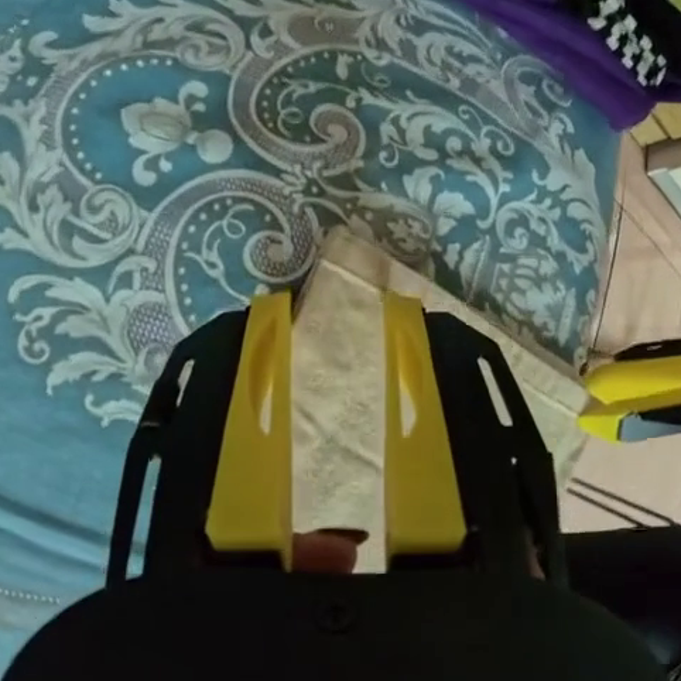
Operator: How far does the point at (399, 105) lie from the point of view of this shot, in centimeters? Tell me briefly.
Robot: Measured from the camera, the point at (399, 105) is 28.1 centimeters away.
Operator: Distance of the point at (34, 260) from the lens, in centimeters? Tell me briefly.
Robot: The camera sees the point at (34, 260) at a depth of 20.9 centimeters.
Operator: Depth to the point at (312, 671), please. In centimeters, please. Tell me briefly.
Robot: The point at (312, 671) is at a depth of 4.3 centimeters.
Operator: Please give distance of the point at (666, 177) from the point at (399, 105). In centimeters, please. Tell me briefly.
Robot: The point at (399, 105) lies at a distance from the point at (666, 177) of about 205.0 centimeters.
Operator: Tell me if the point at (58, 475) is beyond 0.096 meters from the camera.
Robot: yes
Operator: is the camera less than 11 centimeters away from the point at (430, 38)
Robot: no
